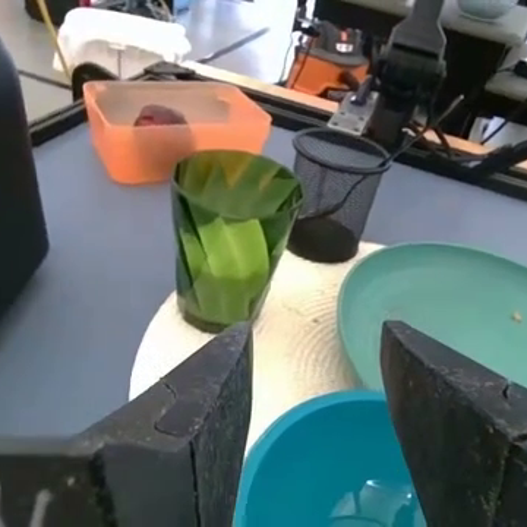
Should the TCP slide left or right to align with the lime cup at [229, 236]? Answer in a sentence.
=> For alignment with the lime cup at [229, 236], the direction of travel is left.
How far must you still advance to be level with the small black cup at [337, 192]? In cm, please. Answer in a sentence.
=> Depth-wise, along the approach, the small black cup at [337, 192] lies in front of the fingers by 31.5 centimeters.
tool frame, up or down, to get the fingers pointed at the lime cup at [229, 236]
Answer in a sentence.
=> To aim directly at the lime cup at [229, 236], the end effector must shift, in its own frame, down.
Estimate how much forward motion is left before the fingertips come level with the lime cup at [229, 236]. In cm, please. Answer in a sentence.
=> Ignoring sideways offset, the lime cup at [229, 236] is ahead of the fingertips along the gripper's pointing direction by 18.8 centimeters.
